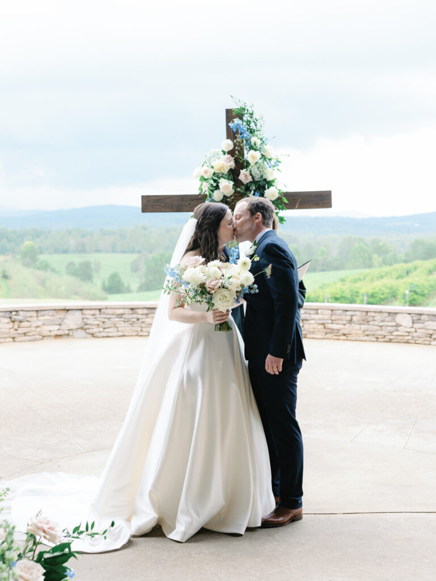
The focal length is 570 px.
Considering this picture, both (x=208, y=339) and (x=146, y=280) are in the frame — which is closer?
(x=208, y=339)

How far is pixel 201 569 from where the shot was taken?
2482mm

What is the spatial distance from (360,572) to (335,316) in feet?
24.7

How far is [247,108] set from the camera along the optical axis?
15.3 ft

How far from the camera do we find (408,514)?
315 cm

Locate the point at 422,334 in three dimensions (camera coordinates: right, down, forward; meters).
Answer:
(3.39, 0.73, 9.42)

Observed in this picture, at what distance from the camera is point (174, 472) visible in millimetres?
2918

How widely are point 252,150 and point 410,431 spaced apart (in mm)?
2737

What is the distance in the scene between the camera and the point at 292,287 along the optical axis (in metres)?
2.98

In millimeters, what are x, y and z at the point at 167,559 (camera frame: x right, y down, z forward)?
(-231, 1227, 2584)

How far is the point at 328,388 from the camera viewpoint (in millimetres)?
6422

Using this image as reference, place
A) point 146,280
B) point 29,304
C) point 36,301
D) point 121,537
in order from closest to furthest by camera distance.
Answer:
1. point 121,537
2. point 29,304
3. point 36,301
4. point 146,280

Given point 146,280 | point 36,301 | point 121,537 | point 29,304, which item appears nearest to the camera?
point 121,537

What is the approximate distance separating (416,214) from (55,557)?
108 ft

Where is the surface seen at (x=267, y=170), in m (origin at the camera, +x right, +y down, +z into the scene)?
(0.40, -0.96, 4.53)

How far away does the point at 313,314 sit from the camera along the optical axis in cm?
987

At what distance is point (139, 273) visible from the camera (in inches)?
1245

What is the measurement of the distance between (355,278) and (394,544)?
26.7 metres

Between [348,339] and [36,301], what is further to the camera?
[36,301]

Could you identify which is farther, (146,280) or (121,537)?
(146,280)

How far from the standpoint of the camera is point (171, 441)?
2922 mm

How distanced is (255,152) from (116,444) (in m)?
2.54

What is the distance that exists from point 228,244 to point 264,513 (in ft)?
4.98
